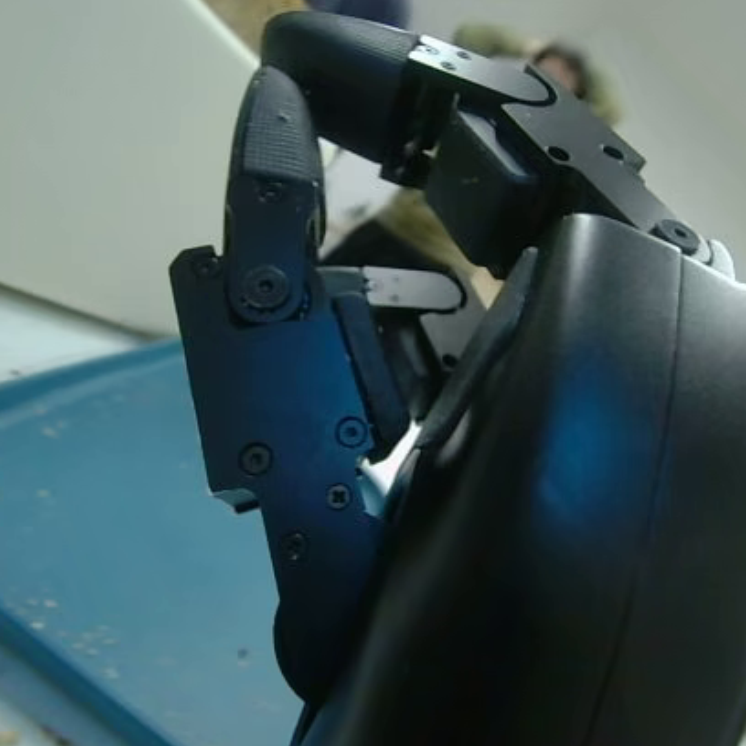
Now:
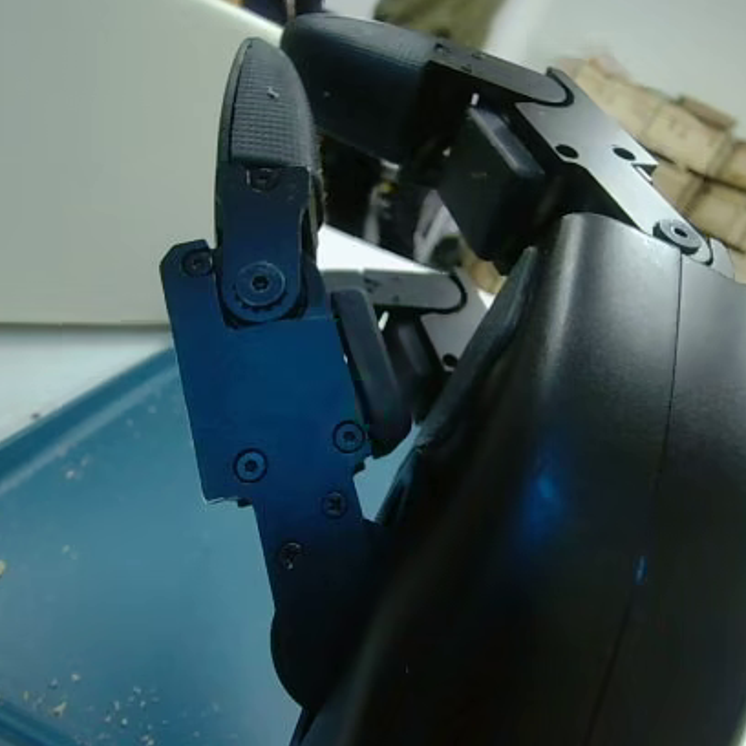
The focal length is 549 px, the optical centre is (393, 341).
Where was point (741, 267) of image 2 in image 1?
hidden
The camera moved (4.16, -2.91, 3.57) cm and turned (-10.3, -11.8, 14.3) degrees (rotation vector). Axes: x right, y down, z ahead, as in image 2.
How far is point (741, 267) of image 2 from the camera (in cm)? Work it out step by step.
Match in image 1: hidden, so can't triangulate
Depth ≈ 300.3 cm
